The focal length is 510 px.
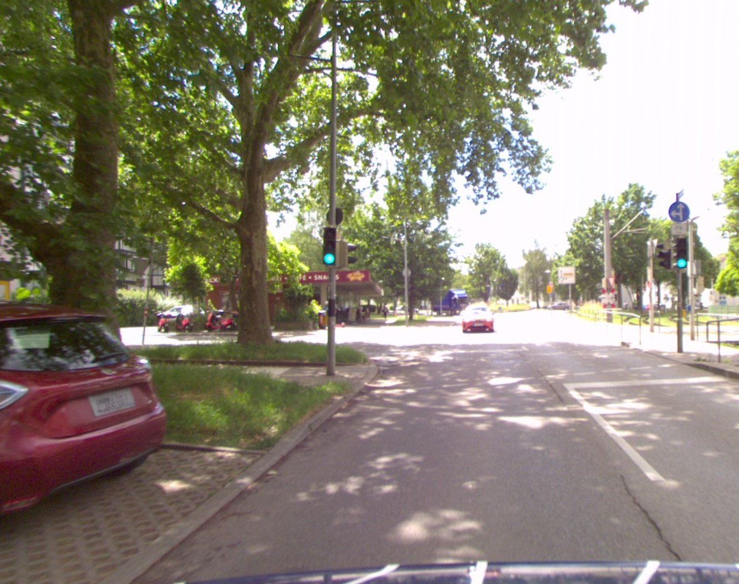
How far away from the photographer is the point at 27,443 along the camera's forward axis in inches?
149

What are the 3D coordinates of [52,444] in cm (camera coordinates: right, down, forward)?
(-200, 102, 389)

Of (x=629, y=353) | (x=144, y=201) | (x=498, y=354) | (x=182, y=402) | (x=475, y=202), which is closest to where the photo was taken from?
(x=182, y=402)

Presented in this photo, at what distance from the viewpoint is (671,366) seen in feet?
35.5

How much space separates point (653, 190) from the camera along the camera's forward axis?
5217cm

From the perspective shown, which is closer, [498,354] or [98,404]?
[98,404]

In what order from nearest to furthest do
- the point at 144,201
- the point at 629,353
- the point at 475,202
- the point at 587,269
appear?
1. the point at 144,201
2. the point at 629,353
3. the point at 475,202
4. the point at 587,269

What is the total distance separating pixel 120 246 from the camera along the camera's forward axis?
7.63 meters

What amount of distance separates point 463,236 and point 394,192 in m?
21.6

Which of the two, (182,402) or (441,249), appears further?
(441,249)

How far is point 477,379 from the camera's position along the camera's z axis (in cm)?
1109

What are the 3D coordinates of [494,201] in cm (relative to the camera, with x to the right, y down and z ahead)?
(473, -332, 1808)

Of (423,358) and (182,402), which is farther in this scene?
(423,358)

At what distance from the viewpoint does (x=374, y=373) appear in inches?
498

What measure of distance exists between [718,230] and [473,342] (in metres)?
23.1

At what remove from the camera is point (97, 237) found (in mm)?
7283

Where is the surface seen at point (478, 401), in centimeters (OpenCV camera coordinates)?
(200, 195, 877)

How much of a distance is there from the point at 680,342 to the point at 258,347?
44.7ft

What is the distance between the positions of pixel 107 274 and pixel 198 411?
2.03 meters

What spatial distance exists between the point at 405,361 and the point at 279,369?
3.79 metres

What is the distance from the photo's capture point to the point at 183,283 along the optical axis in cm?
3240

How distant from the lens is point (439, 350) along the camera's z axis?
18.0 metres

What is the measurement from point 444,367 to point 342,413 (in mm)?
5441
